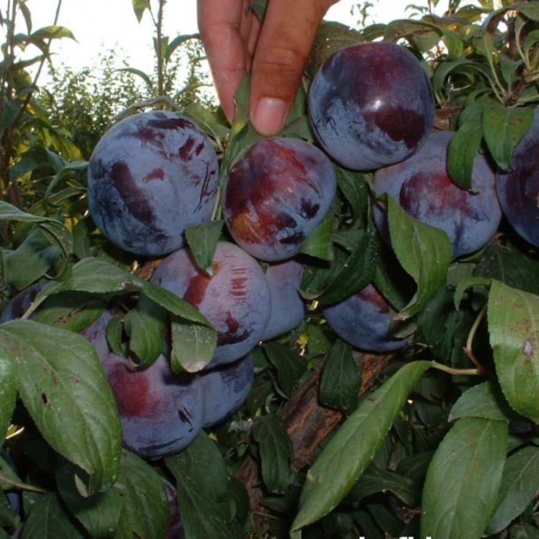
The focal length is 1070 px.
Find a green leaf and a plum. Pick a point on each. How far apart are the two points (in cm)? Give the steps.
Green leaf: pixel (120, 285), depth ≈ 40.3 cm
Plum: pixel (152, 181), depth ≈ 44.6 cm
Gap in the image plane ≈ 4.3 cm
Depth gap = 44.6 - 40.3 = 4.3 cm
Distance = sqrt(gap in the image plane^2 + depth gap^2) = sqrt(4.3^2 + 4.3^2) = 6.1 cm
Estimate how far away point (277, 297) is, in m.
0.487
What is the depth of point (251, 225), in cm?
45.0
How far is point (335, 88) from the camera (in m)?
0.445
